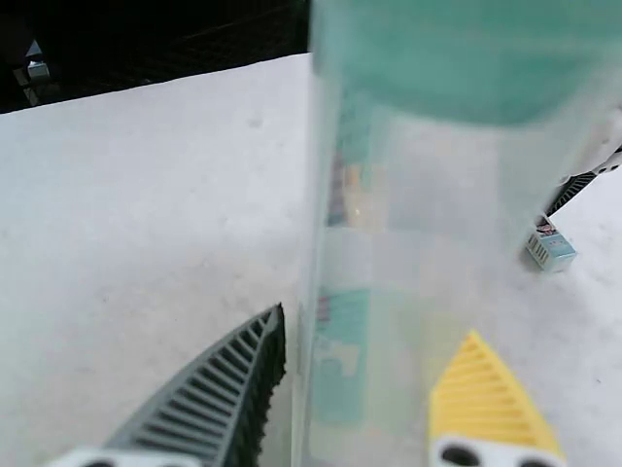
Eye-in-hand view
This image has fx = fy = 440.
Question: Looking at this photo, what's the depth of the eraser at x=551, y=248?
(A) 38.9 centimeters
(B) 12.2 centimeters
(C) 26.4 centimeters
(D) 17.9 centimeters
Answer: (C) 26.4 centimeters

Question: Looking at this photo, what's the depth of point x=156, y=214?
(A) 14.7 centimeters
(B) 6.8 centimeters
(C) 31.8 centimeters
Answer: (C) 31.8 centimeters

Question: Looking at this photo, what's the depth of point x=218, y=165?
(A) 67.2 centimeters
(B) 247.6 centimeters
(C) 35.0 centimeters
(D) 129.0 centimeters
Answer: (C) 35.0 centimeters

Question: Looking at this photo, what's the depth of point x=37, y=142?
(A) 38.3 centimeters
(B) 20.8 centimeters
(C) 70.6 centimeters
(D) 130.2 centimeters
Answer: (A) 38.3 centimeters

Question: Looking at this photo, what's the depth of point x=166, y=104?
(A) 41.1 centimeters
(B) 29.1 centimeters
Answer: (A) 41.1 centimeters

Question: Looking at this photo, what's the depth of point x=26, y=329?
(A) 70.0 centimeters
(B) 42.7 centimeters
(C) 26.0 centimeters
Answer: (C) 26.0 centimeters

